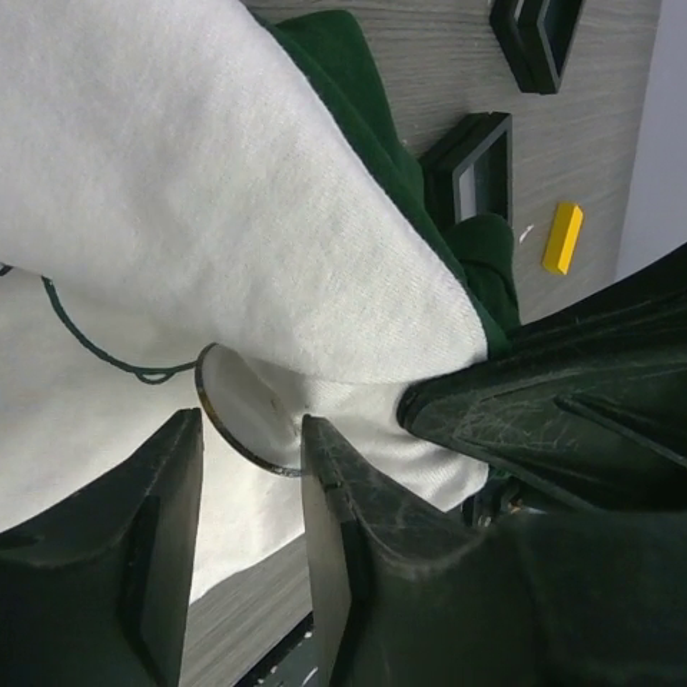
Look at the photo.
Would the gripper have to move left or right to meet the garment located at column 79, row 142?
left

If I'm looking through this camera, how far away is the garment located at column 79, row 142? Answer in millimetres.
approx. 111 mm

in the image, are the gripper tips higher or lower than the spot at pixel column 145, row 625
higher

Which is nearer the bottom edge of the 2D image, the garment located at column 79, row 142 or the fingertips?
the fingertips

